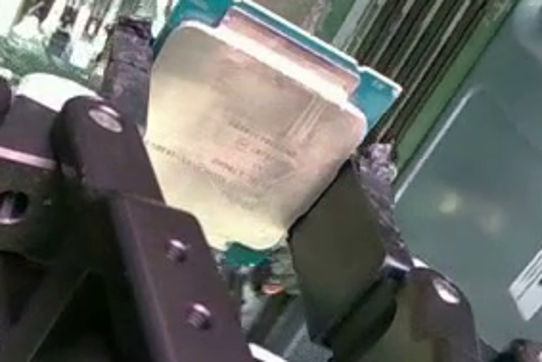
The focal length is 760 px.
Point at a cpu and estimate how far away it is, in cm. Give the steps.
Location: (244, 125)
Edges: (151, 75), (332, 180)
Span in pixels = sqrt((332 - 151)**2 + (180 - 75)**2) = 209 px
Real span ~ 4.1 cm
Distance from the camera = focal length * real span / span in pixels = 760 * 4.1 / 209 = 14.9 cm
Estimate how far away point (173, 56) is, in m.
0.14
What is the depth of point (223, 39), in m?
0.13
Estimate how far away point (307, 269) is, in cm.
14.7
